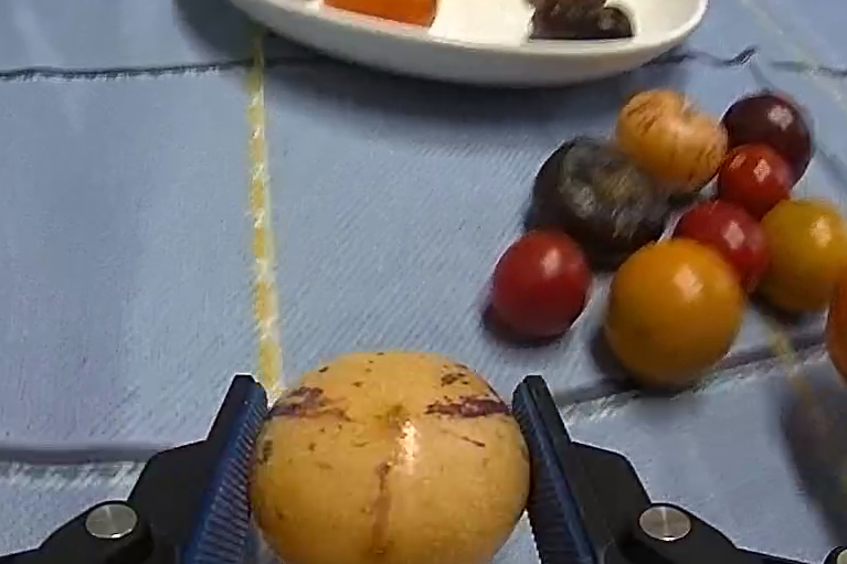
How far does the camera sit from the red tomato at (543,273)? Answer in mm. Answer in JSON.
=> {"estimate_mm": 174}
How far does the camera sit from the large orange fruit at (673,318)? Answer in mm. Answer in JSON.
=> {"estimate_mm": 160}
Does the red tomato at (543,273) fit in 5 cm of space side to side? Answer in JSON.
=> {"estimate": true}
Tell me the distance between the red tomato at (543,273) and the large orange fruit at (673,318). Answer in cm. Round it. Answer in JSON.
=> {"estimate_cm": 4}
